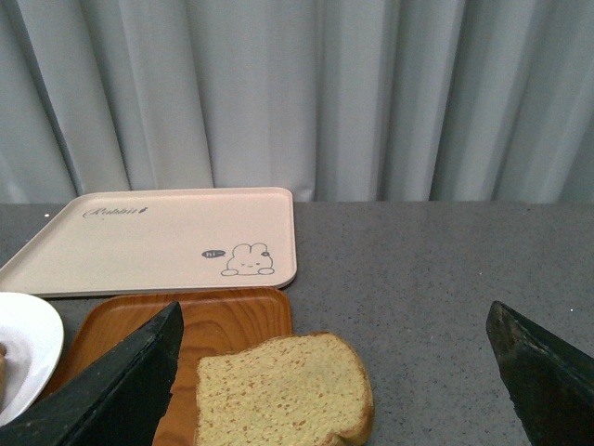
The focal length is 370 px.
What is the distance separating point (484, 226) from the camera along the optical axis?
572 millimetres

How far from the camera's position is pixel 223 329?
0.391 meters

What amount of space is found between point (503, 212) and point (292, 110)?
15.11 inches

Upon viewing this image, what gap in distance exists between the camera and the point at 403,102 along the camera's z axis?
0.599 metres

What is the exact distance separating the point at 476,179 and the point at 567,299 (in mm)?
270

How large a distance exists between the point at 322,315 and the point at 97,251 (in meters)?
0.334

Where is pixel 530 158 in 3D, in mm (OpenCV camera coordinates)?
(401, -118, 631)

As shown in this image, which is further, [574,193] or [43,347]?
[574,193]

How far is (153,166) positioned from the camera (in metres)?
0.614

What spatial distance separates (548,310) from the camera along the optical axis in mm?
417

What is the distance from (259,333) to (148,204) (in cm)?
35.1

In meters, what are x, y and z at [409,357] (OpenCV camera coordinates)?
(0.110, 0.129, 0.364)

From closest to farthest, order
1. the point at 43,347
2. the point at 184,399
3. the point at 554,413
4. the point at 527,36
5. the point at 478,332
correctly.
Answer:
the point at 554,413 < the point at 184,399 < the point at 43,347 < the point at 478,332 < the point at 527,36

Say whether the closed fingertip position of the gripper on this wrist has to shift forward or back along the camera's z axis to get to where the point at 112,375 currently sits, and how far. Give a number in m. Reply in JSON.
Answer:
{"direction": "back", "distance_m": 0.030}

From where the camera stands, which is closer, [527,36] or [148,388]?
[148,388]

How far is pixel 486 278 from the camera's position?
467mm

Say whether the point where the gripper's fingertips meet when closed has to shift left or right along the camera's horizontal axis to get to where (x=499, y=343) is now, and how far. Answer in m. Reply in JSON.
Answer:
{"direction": "right", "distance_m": 0.044}

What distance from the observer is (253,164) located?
2.074 feet

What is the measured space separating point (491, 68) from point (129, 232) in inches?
23.65

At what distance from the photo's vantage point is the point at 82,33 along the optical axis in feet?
1.686

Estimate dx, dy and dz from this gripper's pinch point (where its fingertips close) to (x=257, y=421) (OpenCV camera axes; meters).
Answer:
(-0.038, 0.123, 0.176)

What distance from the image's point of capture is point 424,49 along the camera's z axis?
21.51 inches

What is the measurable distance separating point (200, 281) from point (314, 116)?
0.313 m

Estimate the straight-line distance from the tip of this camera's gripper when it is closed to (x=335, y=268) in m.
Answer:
0.387

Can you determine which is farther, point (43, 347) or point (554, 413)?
point (43, 347)

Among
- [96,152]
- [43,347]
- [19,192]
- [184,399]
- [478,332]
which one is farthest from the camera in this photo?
[19,192]

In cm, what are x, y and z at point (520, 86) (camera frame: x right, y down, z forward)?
(34.3, -21.7, 56.5)
